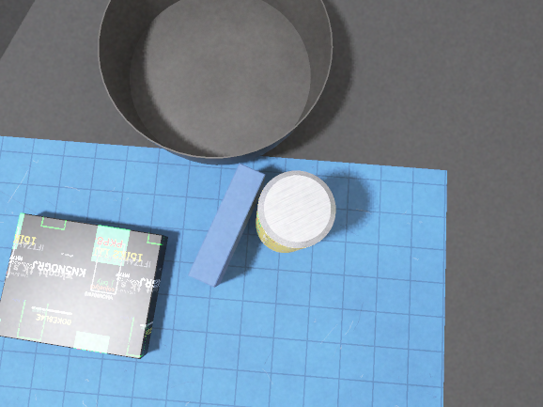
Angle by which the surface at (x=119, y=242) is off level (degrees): 0°
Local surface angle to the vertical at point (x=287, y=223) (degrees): 90°
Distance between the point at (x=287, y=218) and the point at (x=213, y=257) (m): 0.085 metres
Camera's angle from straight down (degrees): 7°
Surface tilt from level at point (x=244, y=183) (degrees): 0°
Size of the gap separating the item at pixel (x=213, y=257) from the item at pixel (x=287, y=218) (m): 0.005 metres
